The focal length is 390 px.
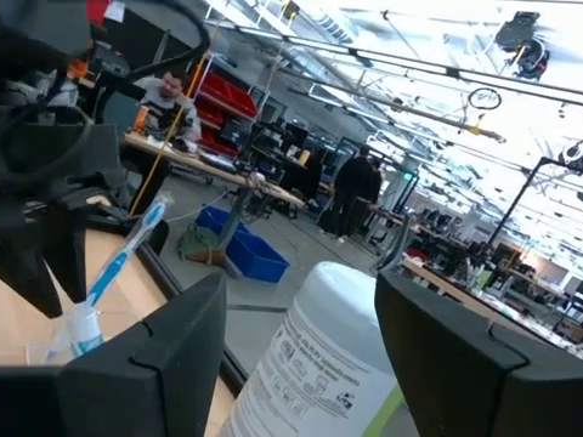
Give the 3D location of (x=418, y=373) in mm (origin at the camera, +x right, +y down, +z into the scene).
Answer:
(27, 33, 85)

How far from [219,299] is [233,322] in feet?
8.31

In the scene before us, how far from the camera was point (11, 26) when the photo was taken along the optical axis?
7.58 inches

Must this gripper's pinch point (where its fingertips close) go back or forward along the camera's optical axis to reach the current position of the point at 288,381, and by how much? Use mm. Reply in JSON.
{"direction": "forward", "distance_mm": 160}

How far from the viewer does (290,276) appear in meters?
3.88

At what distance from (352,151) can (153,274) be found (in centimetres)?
484.1

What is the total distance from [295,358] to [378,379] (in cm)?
5.5

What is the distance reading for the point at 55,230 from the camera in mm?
279

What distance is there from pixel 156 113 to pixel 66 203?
2.52 meters

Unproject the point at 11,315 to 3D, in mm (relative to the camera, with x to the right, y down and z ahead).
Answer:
(-289, 100, 380)

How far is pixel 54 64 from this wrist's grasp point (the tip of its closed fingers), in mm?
212

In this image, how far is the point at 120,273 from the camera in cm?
57.2

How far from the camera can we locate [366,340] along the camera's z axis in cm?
25.5

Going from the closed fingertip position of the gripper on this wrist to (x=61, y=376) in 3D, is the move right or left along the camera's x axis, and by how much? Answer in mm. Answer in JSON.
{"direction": "left", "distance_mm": 23}

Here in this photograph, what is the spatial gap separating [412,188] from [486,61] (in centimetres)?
155.8

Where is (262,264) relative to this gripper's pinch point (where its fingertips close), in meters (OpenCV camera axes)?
(-0.248, 0.362, 3.167)

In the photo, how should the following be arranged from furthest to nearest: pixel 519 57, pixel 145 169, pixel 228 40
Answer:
pixel 228 40, pixel 519 57, pixel 145 169

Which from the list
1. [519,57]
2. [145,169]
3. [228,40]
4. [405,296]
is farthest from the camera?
[228,40]

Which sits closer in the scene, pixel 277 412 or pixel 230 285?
pixel 277 412

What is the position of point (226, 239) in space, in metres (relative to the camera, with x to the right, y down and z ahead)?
(-0.549, 0.178, 3.253)

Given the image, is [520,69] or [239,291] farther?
[520,69]

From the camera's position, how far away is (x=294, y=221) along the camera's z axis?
5.39 metres

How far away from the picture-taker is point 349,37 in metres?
5.01

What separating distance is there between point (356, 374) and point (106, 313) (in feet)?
1.12

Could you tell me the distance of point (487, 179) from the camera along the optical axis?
15.772ft

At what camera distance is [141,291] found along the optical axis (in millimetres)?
555

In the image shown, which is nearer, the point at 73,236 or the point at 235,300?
the point at 73,236
